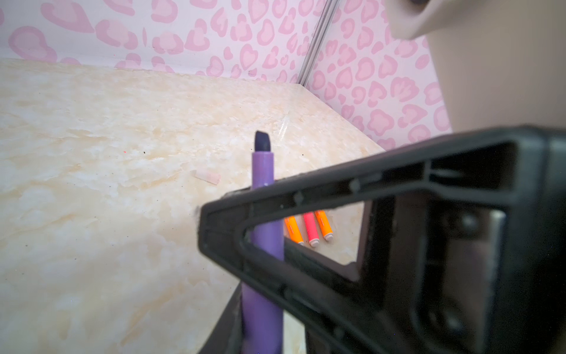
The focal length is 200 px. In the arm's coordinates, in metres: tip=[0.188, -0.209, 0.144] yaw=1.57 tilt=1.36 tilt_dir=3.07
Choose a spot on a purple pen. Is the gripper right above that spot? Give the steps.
Purple pen: pixel (262, 314)
Where the gripper would land: (273, 291)
Offset right in the picture ≈ -0.010 m
Offset up in the picture ≈ -0.014 m
Picture right, in the arm's axes = (cos(yaw), sin(yaw)) = (cos(1.57), sin(1.57)) = (0.001, 1.000)
Picture up, in the arm's axes = (-sin(yaw), cos(yaw)) = (-1.000, 0.001)
Move = offset right × picture right + offset up × picture up = -0.010 × (0.001, 1.000) + (-0.014) × (-1.000, 0.001) = (0.014, -0.010) m
Goal = tip + move = (0.188, -0.209) + (0.014, -0.010) = (0.202, -0.219) m
Length of the move = √(0.014² + (-0.010)²) = 0.017 m
Lined up (within 0.02 m)? 0.017 < 0.02, so yes
